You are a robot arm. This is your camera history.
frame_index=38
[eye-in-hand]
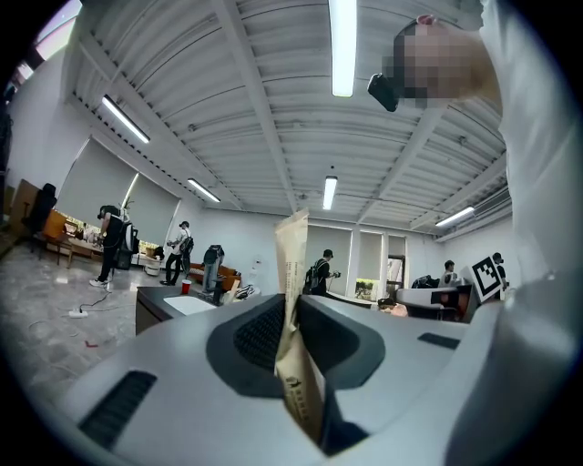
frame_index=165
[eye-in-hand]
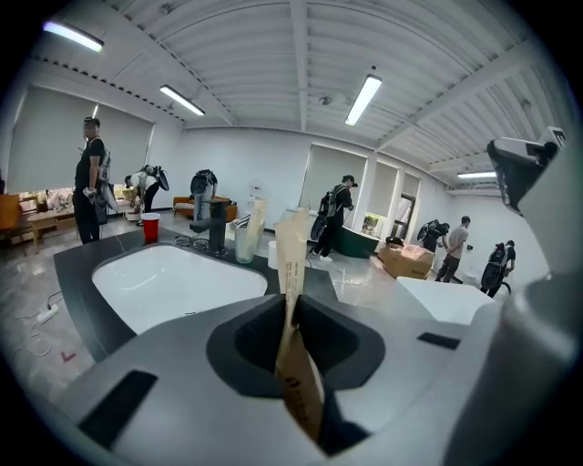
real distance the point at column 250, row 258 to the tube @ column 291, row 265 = 0.38 meters.
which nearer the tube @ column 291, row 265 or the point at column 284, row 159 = The tube @ column 291, row 265.
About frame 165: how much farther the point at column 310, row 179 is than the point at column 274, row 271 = 2.97 meters.
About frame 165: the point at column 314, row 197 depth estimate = 3.50 meters.
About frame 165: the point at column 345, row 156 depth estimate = 3.26 meters.
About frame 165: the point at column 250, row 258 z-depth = 0.45 meters.
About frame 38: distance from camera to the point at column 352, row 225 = 4.20 meters.
